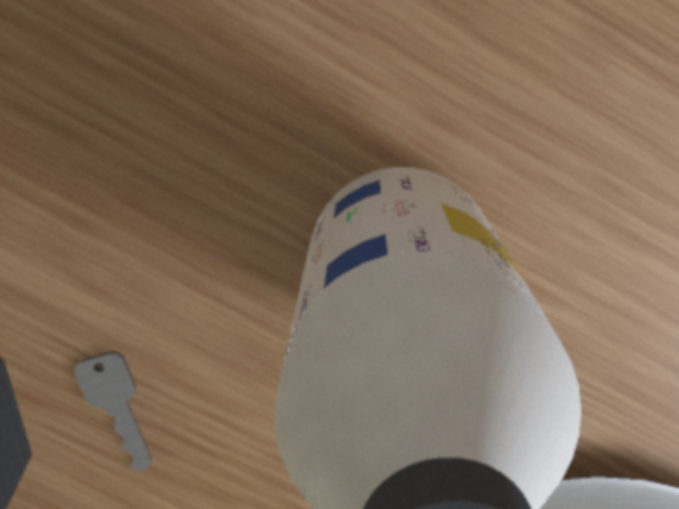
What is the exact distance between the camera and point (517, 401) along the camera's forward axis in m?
0.157

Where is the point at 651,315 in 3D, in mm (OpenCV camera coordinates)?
(114, 22, 309)

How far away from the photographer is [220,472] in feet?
1.086

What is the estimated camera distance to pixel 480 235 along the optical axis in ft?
0.730

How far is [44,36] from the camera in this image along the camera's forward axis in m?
0.288

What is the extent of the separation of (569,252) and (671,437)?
0.278 ft

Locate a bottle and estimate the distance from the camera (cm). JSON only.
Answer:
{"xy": [422, 379], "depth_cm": 15.5}

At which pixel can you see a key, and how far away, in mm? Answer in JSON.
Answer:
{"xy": [114, 399], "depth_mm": 321}

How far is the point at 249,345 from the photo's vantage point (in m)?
0.317

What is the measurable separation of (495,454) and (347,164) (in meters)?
0.166

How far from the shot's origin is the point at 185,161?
0.980 ft

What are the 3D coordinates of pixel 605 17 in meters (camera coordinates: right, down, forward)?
(0.088, -0.079, 0.282)

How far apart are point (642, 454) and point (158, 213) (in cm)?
20.3

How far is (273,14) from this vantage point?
284 mm

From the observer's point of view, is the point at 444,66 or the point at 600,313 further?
the point at 600,313

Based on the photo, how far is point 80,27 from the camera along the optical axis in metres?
0.287

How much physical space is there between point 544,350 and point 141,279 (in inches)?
7.07

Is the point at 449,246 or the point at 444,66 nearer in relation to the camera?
the point at 449,246
